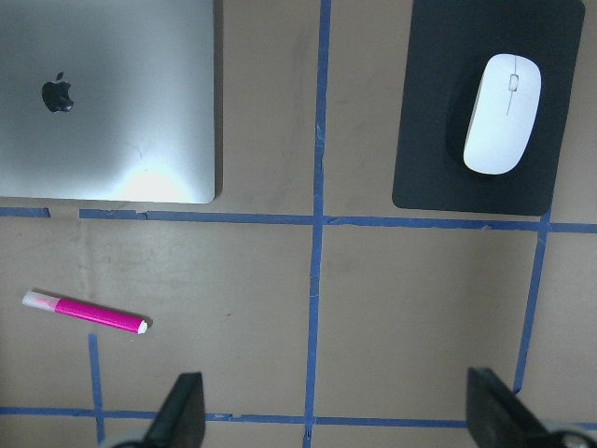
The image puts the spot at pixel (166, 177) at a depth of 43.7 cm.
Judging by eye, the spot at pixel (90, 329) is 48.1 cm from the camera.
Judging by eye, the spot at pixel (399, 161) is 43.9 cm from the camera.
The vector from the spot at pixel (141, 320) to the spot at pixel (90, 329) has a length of 6.0 cm.
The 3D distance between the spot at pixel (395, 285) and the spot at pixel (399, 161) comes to 13.4 cm.
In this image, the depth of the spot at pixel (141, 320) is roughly 47.5 cm.
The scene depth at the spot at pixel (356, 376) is 49.4 cm.
